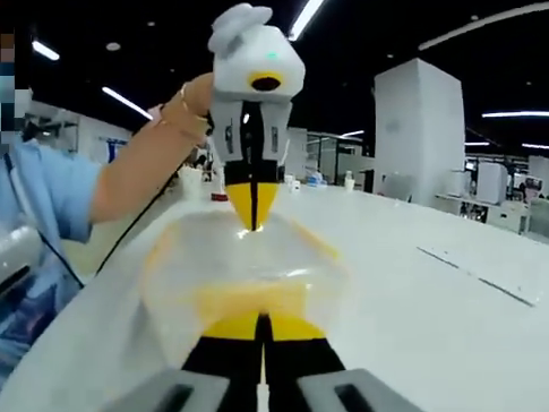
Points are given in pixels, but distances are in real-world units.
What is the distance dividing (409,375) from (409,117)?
129.64 inches

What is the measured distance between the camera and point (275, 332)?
9.1 cm

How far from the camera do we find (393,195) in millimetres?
1758

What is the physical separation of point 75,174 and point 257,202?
13.04 inches

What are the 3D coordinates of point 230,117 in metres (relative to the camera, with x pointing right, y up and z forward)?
(-0.038, 0.079, 0.199)

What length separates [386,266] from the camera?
13.37 inches

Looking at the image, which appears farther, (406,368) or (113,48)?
(113,48)

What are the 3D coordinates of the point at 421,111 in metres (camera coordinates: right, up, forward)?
(1.845, 1.179, 2.397)

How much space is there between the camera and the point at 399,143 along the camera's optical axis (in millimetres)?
2890

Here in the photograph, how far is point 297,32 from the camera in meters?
2.272

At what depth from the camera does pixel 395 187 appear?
1.774 m

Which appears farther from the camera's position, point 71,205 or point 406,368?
point 71,205

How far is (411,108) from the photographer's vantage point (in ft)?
8.447

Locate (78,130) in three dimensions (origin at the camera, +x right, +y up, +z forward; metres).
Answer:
(-4.058, 1.610, 3.544)

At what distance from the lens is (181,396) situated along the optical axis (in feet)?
0.148

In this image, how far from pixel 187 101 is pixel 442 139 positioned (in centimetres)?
329.4

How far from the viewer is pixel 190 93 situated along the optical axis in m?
0.263

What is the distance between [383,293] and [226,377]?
9.94 inches

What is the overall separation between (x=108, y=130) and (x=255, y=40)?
237.90 inches

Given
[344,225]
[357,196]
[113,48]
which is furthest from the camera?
[113,48]

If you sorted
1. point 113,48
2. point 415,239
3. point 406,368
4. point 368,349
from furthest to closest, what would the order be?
point 113,48 > point 415,239 > point 368,349 > point 406,368

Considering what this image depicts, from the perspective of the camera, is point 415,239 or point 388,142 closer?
point 415,239

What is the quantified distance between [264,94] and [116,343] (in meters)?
0.243
